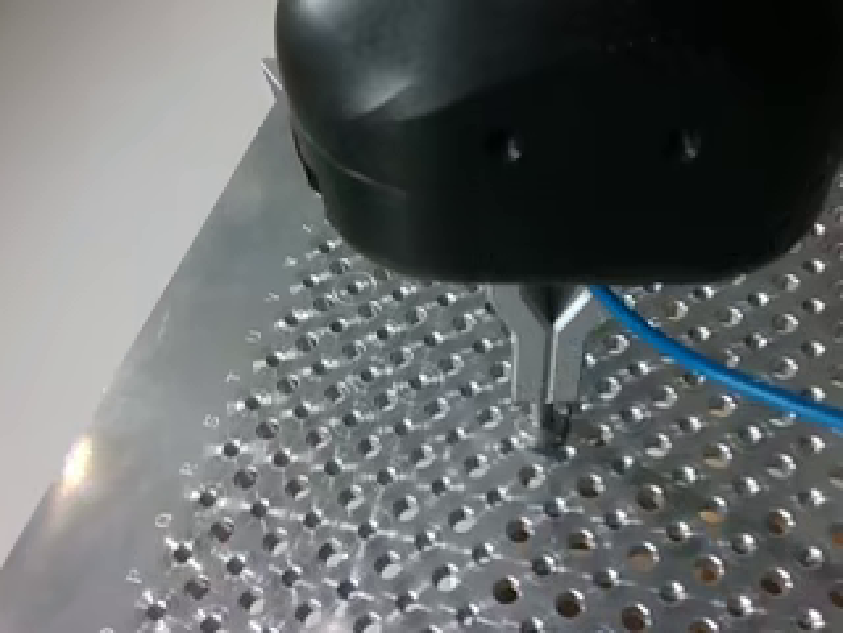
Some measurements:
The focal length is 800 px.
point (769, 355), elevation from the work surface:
0.0 centimeters
